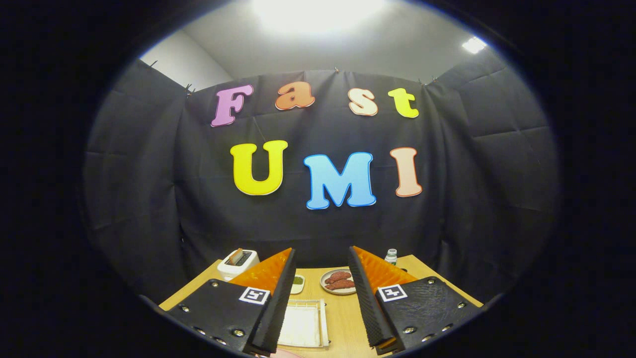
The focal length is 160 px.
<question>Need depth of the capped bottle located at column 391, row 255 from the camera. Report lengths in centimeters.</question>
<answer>It's about 52.5 cm away.</answer>
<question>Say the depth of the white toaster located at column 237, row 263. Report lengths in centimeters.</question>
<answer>It's 51.0 cm away.</answer>
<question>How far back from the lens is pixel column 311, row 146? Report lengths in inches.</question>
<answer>Around 31.6 in.</answer>
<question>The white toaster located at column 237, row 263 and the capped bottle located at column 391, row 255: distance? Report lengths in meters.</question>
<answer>Close to 0.599 m.</answer>
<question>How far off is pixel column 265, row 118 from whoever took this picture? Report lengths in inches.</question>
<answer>Somewhere near 31.4 in.</answer>
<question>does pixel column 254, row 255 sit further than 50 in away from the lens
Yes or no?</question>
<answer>no</answer>
